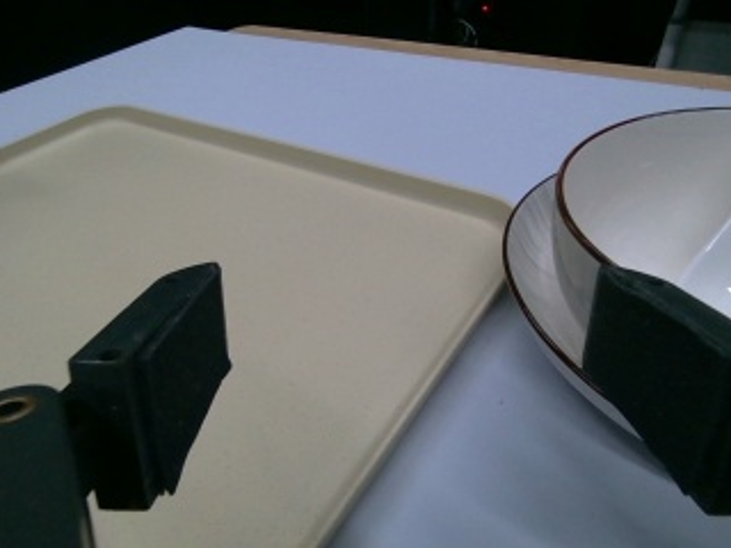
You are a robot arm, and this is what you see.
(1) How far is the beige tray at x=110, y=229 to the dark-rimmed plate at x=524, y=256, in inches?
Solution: 9.1 inches
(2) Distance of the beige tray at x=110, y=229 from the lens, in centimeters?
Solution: 28.8 centimeters
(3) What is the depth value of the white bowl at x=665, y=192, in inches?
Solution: 7.2 inches
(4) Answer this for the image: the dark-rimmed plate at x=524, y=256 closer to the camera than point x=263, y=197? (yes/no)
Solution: yes
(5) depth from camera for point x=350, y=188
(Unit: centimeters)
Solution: 29.5 centimeters
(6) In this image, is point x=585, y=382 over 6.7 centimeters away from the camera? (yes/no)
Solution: yes
